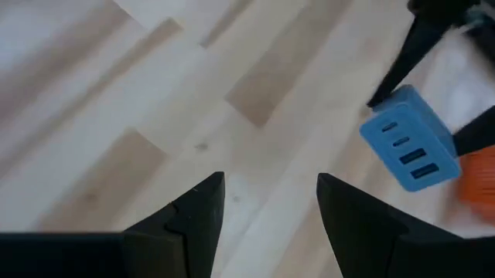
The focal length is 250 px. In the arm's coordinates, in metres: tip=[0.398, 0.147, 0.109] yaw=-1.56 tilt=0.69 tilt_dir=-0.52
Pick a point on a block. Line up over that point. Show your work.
Block: pixel (409, 147)
Where the gripper would land: (205, 189)
Error right in the picture ≈ 0.070 m
Error up in the picture ≈ 0.018 m
Picture right, in the arm's axes = (cos(yaw), sin(yaw)) = (cos(-1.56), sin(-1.56)) = (0.011, -1.000)
Picture up, in the arm's axes = (-sin(yaw), cos(yaw)) = (1.000, 0.011)
Move = error right × picture right + error up × picture up = 0.070 × (0.011, -1.000) + 0.018 × (1.000, 0.011) = (0.019, -0.070) m
Goal = tip + move = (0.398, 0.147) + (0.019, -0.070) = (0.417, 0.077) m
Distance to move = √(0.019² + (-0.070)²) = 0.073 m
Already lined up (within 0.02 m)? 0.073 ≥ 0.02, so no
